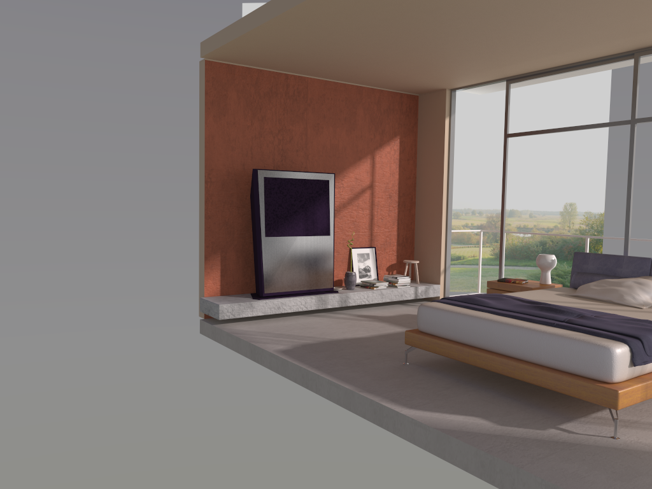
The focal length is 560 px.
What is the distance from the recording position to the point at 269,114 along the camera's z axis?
7.30 metres

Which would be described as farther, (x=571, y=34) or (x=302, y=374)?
(x=571, y=34)

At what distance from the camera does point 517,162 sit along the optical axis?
2460 centimetres

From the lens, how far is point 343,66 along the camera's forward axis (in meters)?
7.04

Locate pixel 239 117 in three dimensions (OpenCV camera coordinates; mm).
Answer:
(-1080, -1591, 7071)

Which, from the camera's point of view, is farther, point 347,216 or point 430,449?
point 347,216

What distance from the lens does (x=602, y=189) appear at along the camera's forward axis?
2435cm

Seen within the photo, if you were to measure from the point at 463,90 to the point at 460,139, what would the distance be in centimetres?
1697

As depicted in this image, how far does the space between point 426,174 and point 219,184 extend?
3.31 m

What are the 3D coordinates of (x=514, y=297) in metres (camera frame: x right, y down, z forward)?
(1.76, 0.49, 5.28)

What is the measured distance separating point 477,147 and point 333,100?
18229 mm

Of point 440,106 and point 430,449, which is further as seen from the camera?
point 440,106

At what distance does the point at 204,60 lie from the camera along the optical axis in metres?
6.79

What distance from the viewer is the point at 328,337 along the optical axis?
6.13 metres

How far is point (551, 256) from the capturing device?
6.42 metres

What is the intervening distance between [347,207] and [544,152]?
19053mm

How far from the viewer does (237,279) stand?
7199mm

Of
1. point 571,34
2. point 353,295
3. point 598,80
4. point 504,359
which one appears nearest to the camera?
point 504,359

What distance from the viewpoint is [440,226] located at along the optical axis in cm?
842

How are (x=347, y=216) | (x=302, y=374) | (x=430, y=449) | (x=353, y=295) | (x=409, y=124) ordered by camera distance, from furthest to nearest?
(x=409, y=124) > (x=347, y=216) > (x=353, y=295) > (x=302, y=374) > (x=430, y=449)

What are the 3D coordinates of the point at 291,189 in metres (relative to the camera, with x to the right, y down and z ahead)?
(-0.44, -0.69, 7.09)

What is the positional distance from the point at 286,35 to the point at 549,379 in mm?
4114

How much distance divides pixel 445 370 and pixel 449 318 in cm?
54
